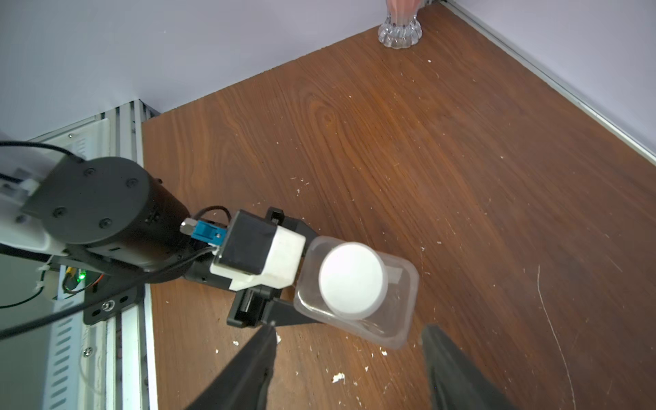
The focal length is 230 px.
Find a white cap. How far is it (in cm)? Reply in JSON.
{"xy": [352, 272], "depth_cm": 13.3}
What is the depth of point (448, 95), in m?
0.421
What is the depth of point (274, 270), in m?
0.138
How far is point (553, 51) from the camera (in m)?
0.405
